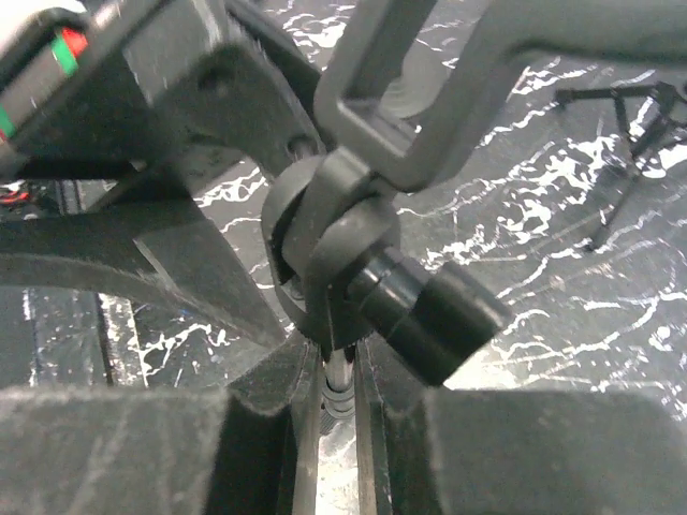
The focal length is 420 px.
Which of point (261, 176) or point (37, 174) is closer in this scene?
point (37, 174)

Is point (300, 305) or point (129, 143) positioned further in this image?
point (129, 143)

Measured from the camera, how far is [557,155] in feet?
1.30

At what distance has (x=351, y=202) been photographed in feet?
0.26

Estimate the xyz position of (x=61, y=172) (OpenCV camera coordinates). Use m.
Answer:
(-0.089, -0.028, 0.131)

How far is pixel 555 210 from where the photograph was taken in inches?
14.89

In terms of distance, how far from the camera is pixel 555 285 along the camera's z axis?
0.36 m

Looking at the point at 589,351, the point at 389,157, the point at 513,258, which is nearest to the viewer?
the point at 389,157

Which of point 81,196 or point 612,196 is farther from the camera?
point 81,196

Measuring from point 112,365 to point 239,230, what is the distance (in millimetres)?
173

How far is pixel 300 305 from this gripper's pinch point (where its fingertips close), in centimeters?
5.4

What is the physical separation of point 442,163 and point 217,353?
346 millimetres

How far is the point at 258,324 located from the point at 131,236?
0.06 m

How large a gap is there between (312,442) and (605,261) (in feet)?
1.16

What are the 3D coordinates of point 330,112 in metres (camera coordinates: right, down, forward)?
(-0.003, -0.028, 0.077)

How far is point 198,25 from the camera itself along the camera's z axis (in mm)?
77

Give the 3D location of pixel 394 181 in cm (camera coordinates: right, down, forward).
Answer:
(0.9, -1.4, 7.4)

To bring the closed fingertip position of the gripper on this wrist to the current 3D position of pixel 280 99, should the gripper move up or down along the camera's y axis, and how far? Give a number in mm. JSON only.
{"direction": "up", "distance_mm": 57}

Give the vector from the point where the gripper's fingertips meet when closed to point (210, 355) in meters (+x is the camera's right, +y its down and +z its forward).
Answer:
(-0.117, 0.064, 0.225)

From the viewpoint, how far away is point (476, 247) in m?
0.38

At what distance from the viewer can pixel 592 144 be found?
0.40 metres

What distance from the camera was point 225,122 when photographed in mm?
98

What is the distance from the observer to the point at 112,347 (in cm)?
39.4

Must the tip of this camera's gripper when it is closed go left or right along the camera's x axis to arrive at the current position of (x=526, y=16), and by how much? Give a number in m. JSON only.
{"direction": "right", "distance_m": 0.026}

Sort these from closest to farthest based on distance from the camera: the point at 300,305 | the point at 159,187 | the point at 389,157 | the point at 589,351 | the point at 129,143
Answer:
the point at 389,157 → the point at 300,305 → the point at 129,143 → the point at 159,187 → the point at 589,351

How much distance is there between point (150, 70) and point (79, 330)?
39.9cm

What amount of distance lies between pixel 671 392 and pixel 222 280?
1.137 ft
